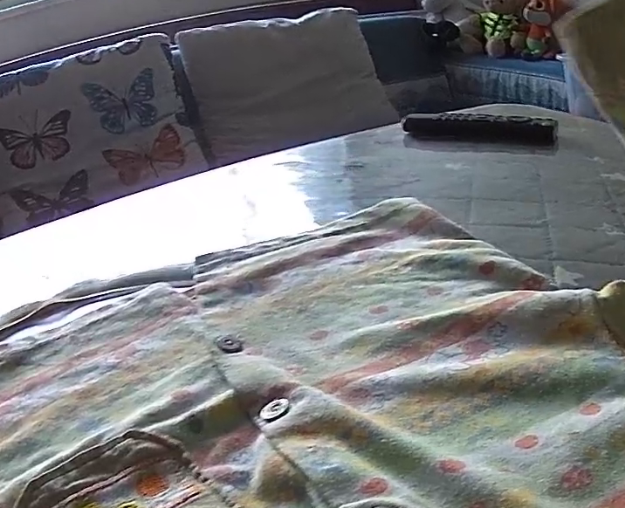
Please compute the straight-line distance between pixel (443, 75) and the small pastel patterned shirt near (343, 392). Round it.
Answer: 7 ft
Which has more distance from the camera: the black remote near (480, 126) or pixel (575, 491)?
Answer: The black remote near (480, 126) is the farther one.
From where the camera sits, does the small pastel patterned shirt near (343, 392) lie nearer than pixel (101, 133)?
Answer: Yes
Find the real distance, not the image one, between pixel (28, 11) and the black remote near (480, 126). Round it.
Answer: Roughly 7 ft.
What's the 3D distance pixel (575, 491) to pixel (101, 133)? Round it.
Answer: That's roughly 6 ft.
